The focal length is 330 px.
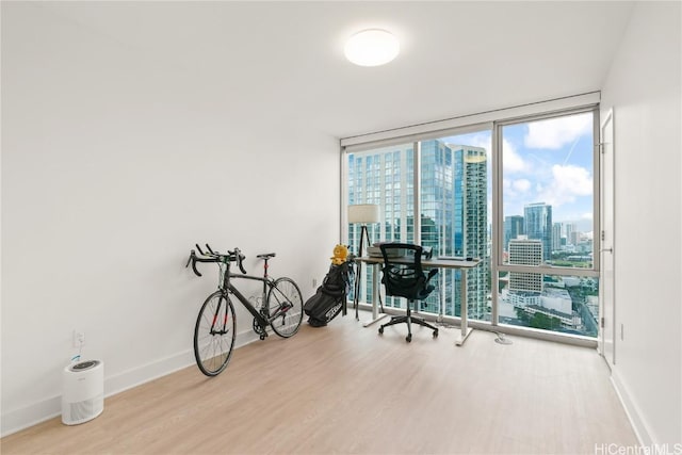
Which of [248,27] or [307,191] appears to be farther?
[307,191]

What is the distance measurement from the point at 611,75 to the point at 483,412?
9.42 feet

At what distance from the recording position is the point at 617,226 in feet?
8.22

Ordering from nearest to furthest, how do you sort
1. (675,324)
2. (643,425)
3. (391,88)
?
(675,324) < (643,425) < (391,88)

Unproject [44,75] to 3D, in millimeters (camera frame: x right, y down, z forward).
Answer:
(-1886, -969, 2080)

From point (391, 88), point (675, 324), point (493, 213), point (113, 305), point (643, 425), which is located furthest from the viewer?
point (493, 213)

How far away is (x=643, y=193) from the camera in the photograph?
1.90 metres

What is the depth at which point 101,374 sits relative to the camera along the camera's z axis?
216 cm

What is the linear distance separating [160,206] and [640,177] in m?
3.35

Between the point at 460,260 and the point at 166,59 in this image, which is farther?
the point at 460,260

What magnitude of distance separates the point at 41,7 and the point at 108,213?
134 centimetres

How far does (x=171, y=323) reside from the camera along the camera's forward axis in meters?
2.78

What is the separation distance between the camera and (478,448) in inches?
71.3

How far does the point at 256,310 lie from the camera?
130 inches

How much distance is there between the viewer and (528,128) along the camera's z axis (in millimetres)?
3727

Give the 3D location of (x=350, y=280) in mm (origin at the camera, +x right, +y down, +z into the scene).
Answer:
(118, 695, 4270)

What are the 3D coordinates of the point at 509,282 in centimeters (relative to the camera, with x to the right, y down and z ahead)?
(197, 65, 381)

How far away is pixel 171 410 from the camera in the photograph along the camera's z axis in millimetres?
2197

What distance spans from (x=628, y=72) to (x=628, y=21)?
32 centimetres

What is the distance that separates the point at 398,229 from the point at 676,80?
11.1ft

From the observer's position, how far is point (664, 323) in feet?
5.19

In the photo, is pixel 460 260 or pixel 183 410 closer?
pixel 183 410

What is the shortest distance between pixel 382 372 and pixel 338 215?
264cm
